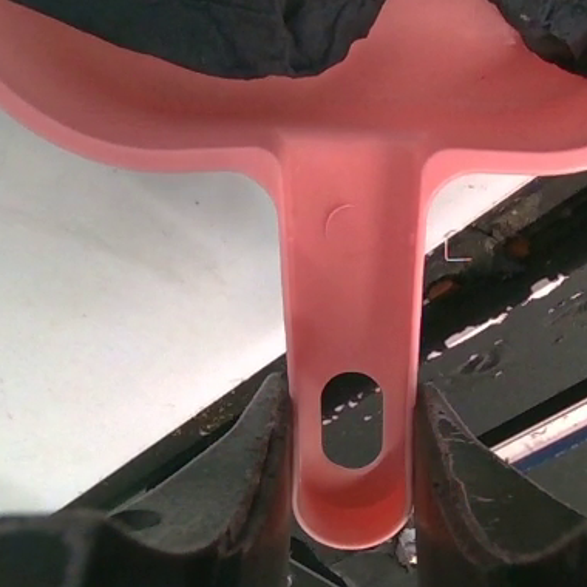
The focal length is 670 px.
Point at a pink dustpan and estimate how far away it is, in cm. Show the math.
Position in the image: (442, 105)
Edges: (346, 61), (346, 547)
Span in pixels = 547 - 61 = 486 px
Actual span ≈ 9.6 cm
Distance = focal length · actual span / span in pixels = 670 · 9.6 / 486 = 13.2 cm
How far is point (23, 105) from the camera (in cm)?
10.6
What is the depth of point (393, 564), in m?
0.26
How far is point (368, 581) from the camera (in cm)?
26.7
